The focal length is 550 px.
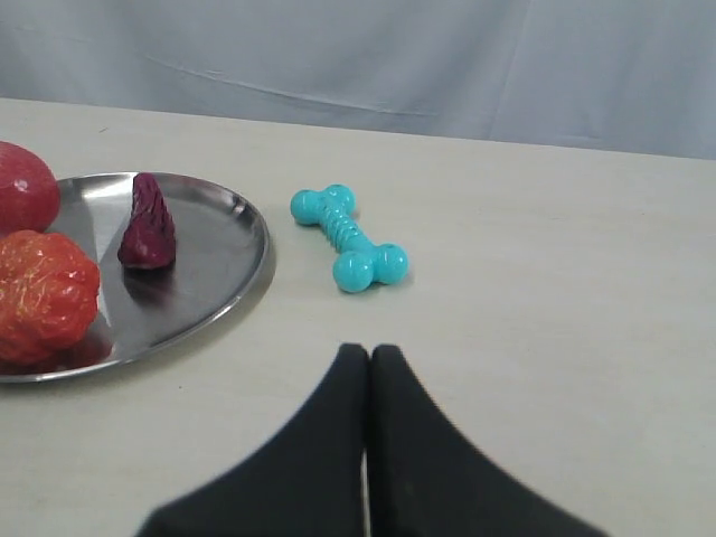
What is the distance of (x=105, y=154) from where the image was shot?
1.995ft

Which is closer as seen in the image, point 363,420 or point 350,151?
point 363,420

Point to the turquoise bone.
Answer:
(348, 238)

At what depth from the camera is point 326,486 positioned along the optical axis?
6.4cm

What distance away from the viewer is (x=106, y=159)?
0.598 m

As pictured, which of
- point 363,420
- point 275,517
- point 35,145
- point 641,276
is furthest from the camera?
point 35,145

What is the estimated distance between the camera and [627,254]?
47.3 cm

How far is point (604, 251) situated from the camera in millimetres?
478

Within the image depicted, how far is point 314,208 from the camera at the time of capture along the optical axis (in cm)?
47.2

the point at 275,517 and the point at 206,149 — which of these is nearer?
the point at 275,517

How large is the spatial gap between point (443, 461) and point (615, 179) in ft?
1.922

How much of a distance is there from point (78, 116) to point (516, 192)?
0.540m

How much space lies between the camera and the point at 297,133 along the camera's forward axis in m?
0.671

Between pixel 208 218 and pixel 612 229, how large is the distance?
0.362 meters

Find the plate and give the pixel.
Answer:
(228, 263)

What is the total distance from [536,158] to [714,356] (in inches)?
12.24

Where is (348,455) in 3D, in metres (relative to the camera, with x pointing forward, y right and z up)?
(0.074, -0.001, -0.028)

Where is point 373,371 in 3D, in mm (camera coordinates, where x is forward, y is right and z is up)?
(102, 3, -23)

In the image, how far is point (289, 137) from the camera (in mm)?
664
